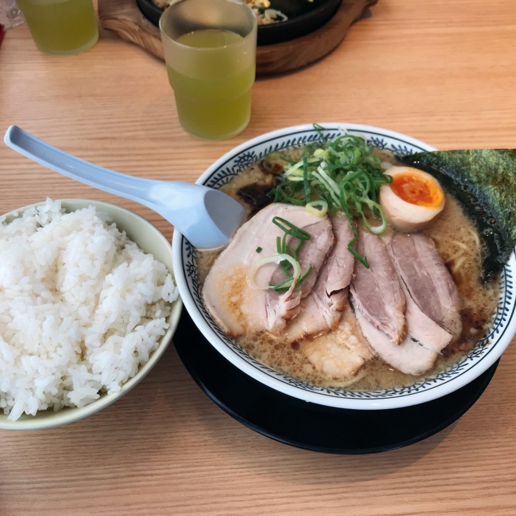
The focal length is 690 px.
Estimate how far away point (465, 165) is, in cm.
45.5
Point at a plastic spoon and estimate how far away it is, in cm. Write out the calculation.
Location: (156, 195)
Opposite edges: (5, 137), (237, 227)
Size in pixels = √((237 − 5)² + (227 − 137)²) = 249 px
Physical size ≈ 14.8 cm
Distance from the camera = focal length × physical size ÷ size in pixels = 690 × 14.8 ÷ 249 = 41.0 cm
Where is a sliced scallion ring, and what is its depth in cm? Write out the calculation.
Location: (272, 260)
Opposite edges: (247, 276), (297, 260)
Size in pixels = √((297 − 247)² + (276 − 260)²) = 52 px
Physical size ≈ 3.0 cm
Distance from the camera = focal length × physical size ÷ size in pixels = 690 × 3.0 ÷ 52 = 39.8 cm
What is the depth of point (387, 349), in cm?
37.8
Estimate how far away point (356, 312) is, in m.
0.396
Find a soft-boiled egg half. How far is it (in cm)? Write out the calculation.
Location: (410, 198)
Opposite edges: (399, 167), (422, 229)
Size in pixels = √((422 − 399)² + (229 − 167)²) = 66 px
Physical size ≈ 4.1 cm
Distance from the camera = focal length × physical size ÷ size in pixels = 690 × 4.1 ÷ 66 = 42.9 cm
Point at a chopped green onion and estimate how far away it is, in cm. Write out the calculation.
Location: (337, 180)
Opposite edges: (285, 159), (385, 215)
Size in pixels = √((385 − 285)² + (215 − 159)²) = 115 px
Physical size ≈ 7.2 cm
Distance from the camera = focal length × physical size ÷ size in pixels = 690 × 7.2 ÷ 115 = 43.2 cm
